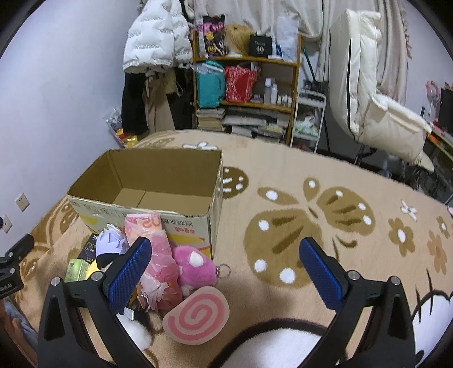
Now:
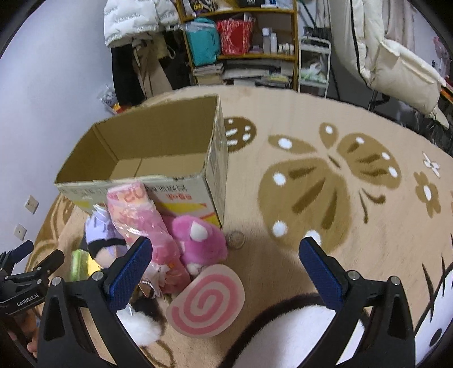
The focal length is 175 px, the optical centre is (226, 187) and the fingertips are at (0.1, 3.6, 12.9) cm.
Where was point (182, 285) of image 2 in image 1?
[175, 303]
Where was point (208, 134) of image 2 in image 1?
[212, 184]
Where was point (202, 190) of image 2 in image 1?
[204, 227]
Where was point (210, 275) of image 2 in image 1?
[203, 293]
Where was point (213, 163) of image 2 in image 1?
[214, 207]
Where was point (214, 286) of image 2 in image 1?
[205, 302]
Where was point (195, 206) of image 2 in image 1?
[195, 239]
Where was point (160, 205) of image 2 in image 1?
[166, 234]
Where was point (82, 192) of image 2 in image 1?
[95, 210]
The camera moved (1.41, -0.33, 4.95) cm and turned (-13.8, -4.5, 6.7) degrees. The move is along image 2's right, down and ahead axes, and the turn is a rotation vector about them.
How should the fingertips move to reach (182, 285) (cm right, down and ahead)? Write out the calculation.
Same point in image 1: (175, 303)
Lens distortion: too large to triangulate
Estimated depth ≈ 16.9 cm
Right of the camera ≈ -4.9 cm
Down from the camera ≈ 10.9 cm
Offset = (right, down, depth) − fingertips = (-4.9, 10.9, 16.9) − (0.1, 3.6, 12.9) = (-5.0, 7.3, 4.0) cm
Between the fingers? no
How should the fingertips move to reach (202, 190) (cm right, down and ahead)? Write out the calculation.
Same point in image 1: (204, 227)
Lens distortion: small
With the camera's turn undone = (204, 227) rotated by (13.8, 4.5, -6.7) degrees = (221, 186)
Shift in x = 221 − 202 = 19 px
Pixels from centre = 221 − 226 = -5 px
Depth = (focal length × move right − pixels from centre × move ahead) ÷ shift = (175 × 1.41 − (-5) × 4.95) ÷ 19 = (246.75 − (-24.75)) ÷ 19 = 271.5 ÷ 19 = 14.3 cm
Right of the camera = (x − centre x) × depth ÷ focal length = (202 − 226) × 14.3 ÷ 175 = -2.0 cm
Down from the camera = (y − centre y) × depth ÷ focal length = (190 − 187) × 14.3 ÷ 175 = 0.2 cm
Offset = (right, down, depth) − fingertips = (-2.0, 0.2, 14.3) − (0.1, 3.6, 12.9) = (-2.1, -3.4, 1.4) cm
Between the fingers? no
